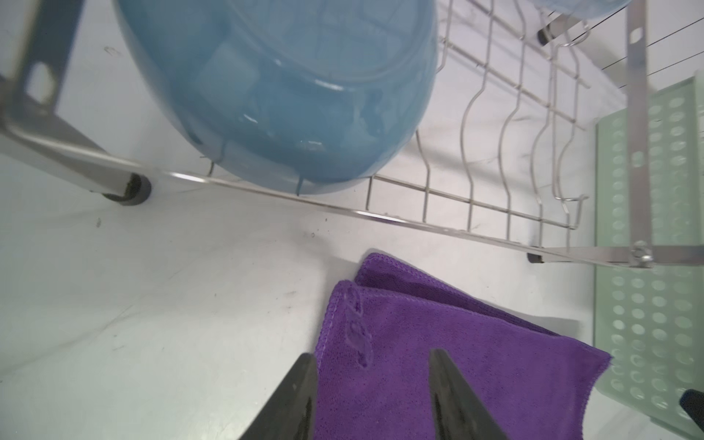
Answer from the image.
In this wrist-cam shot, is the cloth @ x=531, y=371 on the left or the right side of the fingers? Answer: Right
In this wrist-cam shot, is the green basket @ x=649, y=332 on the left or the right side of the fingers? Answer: Right
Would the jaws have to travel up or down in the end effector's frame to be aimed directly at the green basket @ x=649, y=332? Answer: Down
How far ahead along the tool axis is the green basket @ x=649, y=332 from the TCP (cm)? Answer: Approximately 10.6 cm
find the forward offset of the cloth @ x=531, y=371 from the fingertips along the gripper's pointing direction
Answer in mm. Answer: Approximately 81 mm
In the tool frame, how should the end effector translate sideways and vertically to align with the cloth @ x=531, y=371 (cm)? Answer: 15.8 cm to the right / 13.2 cm down
